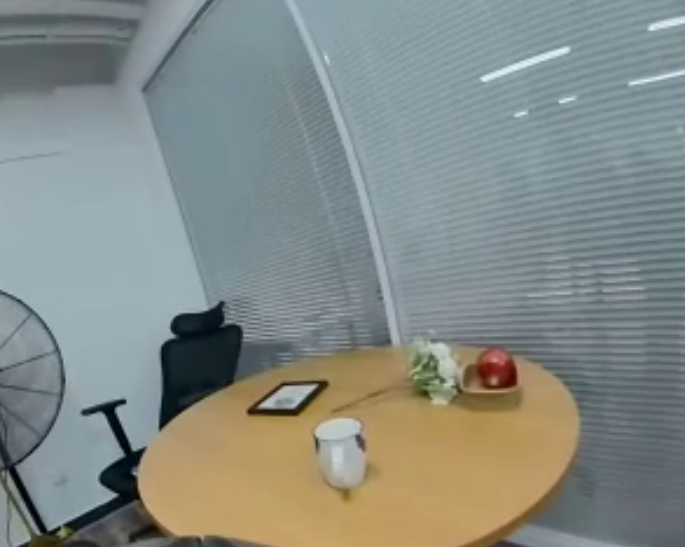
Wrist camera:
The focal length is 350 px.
Depth estimate for the point at column 265, row 449, please.
1) 3.2 feet
2) 2.1 feet

2

Find the distance between the point at column 309, row 288 and the camera.
1) 3.3 feet
2) 4.9 feet

2

Find the distance between the point at column 10, row 57 and the camera.
1) 2.5 feet
2) 8.7 feet
3) 4.7 feet

3

Work out which of the point at column 176, row 520 and the point at column 50, row 253 is closer to the camera.
1) the point at column 176, row 520
2) the point at column 50, row 253

1

